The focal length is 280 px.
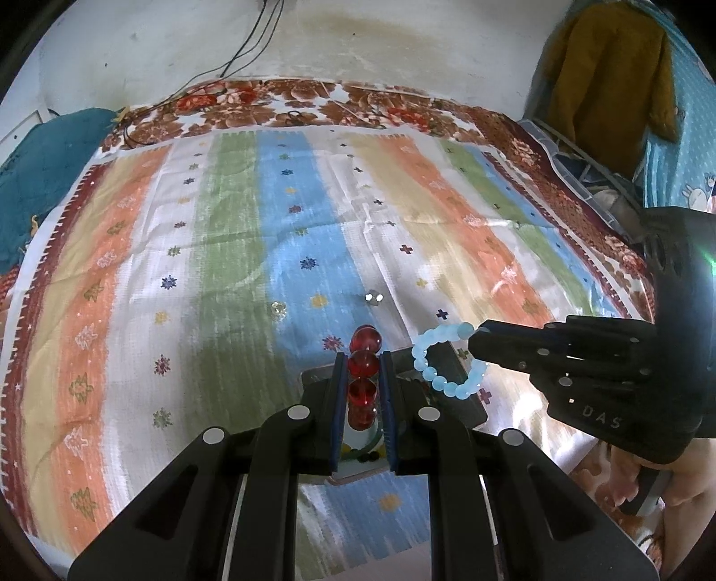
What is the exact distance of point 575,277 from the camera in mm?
489

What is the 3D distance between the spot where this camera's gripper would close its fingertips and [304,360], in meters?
0.16

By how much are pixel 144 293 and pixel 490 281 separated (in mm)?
497

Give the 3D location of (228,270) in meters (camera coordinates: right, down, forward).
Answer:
(-0.172, -0.032, 0.319)

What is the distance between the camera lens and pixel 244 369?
0.25 m

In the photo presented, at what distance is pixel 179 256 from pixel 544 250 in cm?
69.2

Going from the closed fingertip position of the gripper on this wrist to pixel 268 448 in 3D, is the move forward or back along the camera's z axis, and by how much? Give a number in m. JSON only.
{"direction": "back", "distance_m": 0.070}

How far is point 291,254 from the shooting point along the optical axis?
35.6 centimetres

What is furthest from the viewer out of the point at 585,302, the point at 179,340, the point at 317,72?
the point at 317,72

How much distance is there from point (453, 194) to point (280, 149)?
0.39m

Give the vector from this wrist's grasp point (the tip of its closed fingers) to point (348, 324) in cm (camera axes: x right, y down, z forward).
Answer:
(-1.6, -0.2, 18.0)

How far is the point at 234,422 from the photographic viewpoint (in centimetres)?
21.3

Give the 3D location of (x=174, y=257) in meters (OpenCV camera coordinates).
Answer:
(-0.257, -0.052, 0.309)

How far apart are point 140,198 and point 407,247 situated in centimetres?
48.5

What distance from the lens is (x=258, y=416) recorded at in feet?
0.74

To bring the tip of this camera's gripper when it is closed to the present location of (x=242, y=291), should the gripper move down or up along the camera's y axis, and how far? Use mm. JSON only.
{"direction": "up", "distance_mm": 40}

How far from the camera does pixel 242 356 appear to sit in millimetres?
257

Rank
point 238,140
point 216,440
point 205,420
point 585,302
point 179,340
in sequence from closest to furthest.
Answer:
point 216,440
point 205,420
point 179,340
point 585,302
point 238,140

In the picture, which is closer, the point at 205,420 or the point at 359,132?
the point at 205,420

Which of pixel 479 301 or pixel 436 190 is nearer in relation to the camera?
pixel 479 301

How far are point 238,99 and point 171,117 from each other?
0.22 meters

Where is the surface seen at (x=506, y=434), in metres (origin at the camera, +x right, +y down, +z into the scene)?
(0.041, 0.040, 0.064)

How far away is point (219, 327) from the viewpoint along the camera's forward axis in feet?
0.88

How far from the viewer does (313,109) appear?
66.7cm

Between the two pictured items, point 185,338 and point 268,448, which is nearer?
point 268,448

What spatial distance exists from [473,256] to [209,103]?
86.3 cm

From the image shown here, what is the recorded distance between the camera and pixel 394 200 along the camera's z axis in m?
0.47
